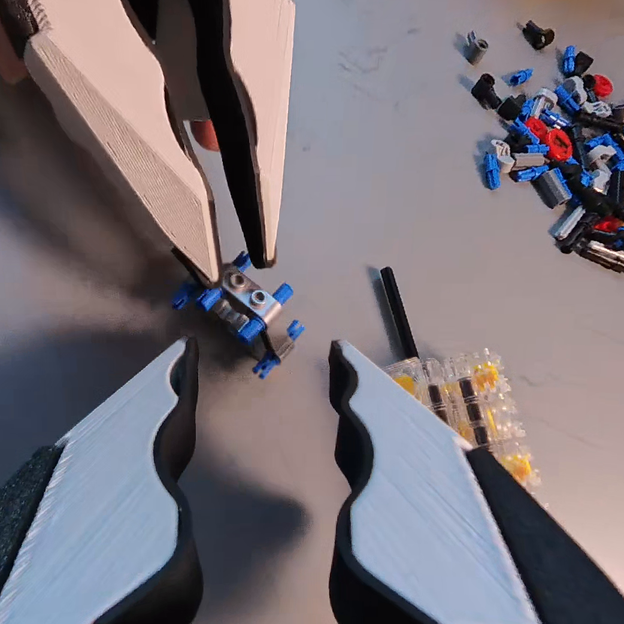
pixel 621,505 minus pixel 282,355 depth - 0.029 meters
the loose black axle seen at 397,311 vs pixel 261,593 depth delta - 0.056 meters
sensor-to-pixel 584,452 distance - 0.193 meters
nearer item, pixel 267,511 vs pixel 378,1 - pixel 267,511
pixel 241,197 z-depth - 0.141 meters
